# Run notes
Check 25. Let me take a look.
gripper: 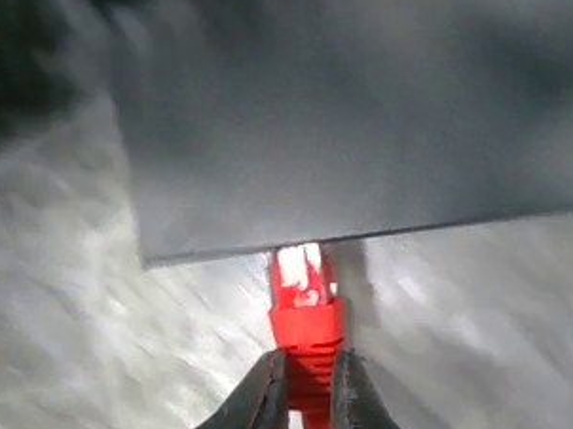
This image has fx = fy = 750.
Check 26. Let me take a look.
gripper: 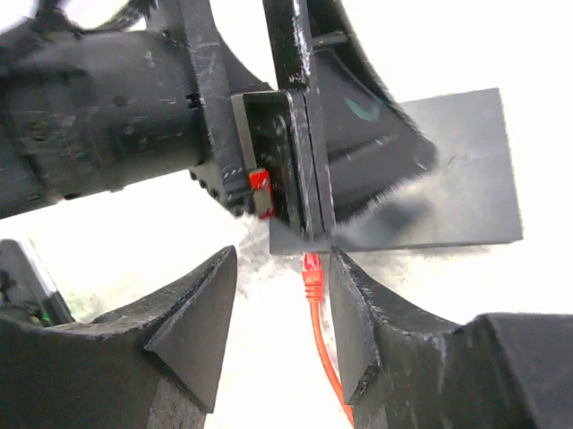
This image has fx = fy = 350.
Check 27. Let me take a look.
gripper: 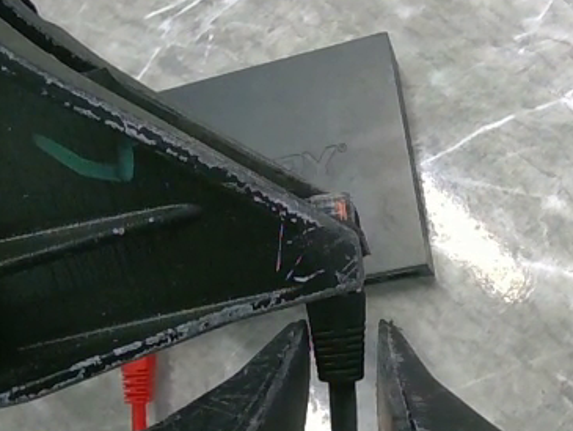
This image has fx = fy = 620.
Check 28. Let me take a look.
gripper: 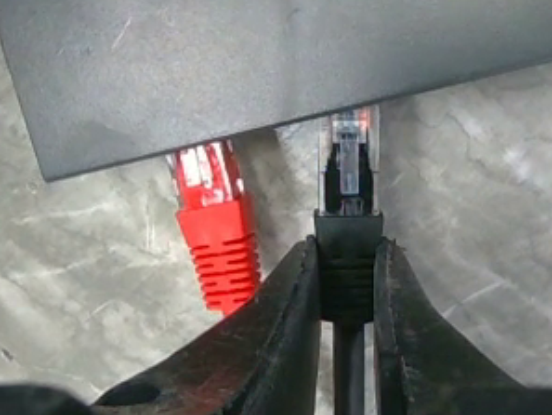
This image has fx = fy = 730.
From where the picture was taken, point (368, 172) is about 6 inches away.
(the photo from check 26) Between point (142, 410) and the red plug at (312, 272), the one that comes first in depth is point (142, 410).
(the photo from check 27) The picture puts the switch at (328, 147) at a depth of 10 inches.
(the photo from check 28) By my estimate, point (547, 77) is 6 inches from the camera.
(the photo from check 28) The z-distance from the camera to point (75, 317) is 7 inches.
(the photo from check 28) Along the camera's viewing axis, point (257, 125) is 5 inches out.
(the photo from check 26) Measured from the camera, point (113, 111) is 5 inches away.
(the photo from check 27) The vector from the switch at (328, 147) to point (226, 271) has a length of 5 inches.
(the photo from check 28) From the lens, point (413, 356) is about 3 inches away.
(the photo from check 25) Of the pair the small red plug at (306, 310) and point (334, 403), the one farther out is the small red plug at (306, 310).
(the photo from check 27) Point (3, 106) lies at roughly 4 inches from the camera.
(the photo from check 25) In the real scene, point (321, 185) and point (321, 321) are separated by 1 inch, point to point.
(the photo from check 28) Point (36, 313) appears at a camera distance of 7 inches.
